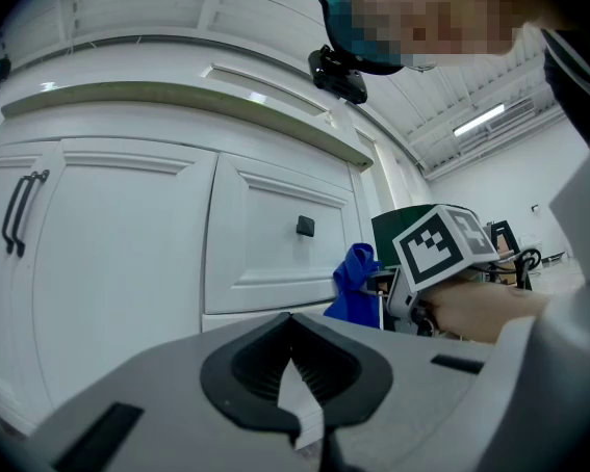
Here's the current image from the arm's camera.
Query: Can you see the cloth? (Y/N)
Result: Y
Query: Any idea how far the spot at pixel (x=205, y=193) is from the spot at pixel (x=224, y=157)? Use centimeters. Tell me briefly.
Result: 6.8 cm
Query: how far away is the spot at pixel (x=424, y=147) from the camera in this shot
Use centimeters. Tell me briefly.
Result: Roughly 264.5 cm.
